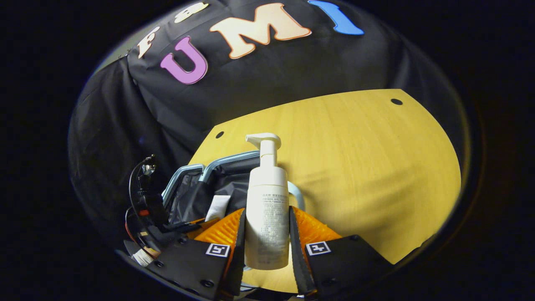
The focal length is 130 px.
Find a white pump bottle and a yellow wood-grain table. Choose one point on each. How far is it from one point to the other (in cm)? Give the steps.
White pump bottle: at (266, 208), depth: about 11.7 cm
Yellow wood-grain table: at (368, 159), depth: about 26.3 cm
Offset across the image: about 25.4 cm
Depth offset = 26.3 - 11.7 = 14.6 cm
Straight-line distance = sqrt(offset across the image^2 + depth offset^2) = sqrt(25.4^2 + 14.6^2) = 29.3 cm
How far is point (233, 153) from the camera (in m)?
0.505
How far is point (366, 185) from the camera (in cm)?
22.5
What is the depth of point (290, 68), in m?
0.462
